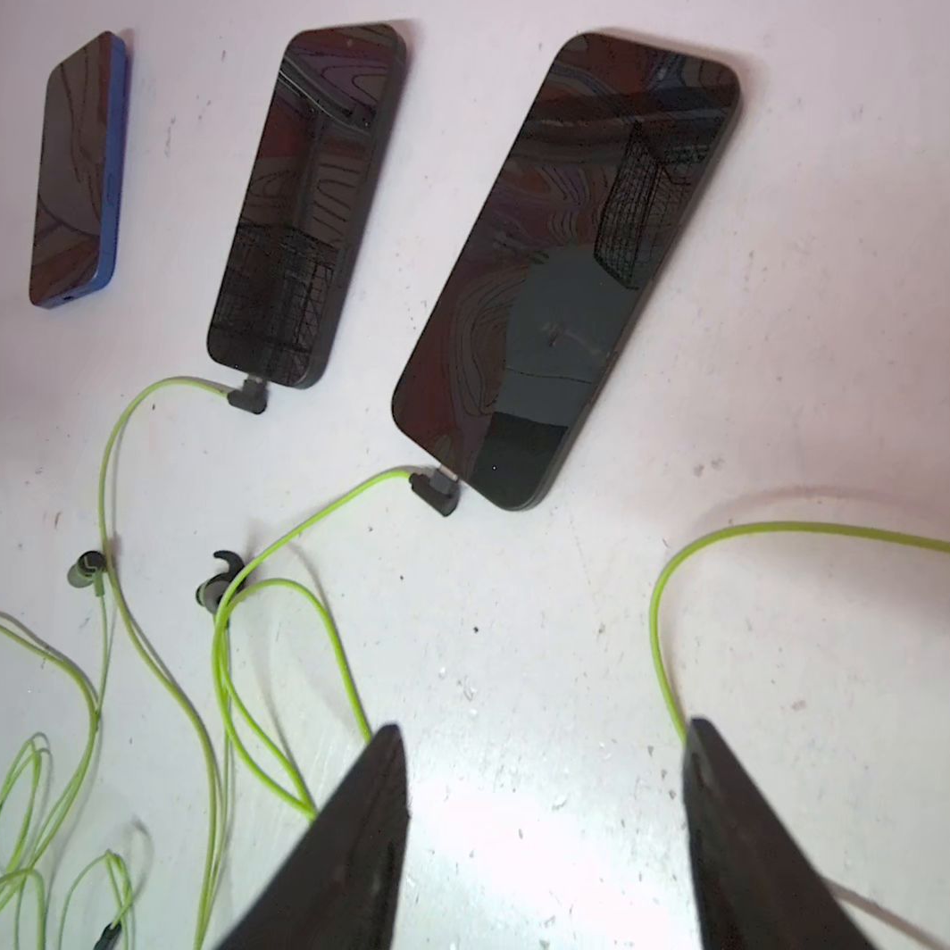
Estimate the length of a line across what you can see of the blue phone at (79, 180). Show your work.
Actual size ≈ 15.4 cm
Edge pixels: (69, 300), (92, 40)
Size in the image = √((92 - 69)² + (300 - 40)²) = 261 px
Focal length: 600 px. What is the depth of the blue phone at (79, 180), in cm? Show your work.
Distance from the camera = focal length · actual size / size in the image = 600 · 15.4 / 261 = 35.4 cm
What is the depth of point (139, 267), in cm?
32.4
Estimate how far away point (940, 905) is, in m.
0.14
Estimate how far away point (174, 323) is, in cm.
30.3
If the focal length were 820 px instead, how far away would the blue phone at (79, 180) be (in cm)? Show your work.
Distance from the camera = focal length · actual size / size in the image = 820 · 15.4 / 261 = 48.4 cm
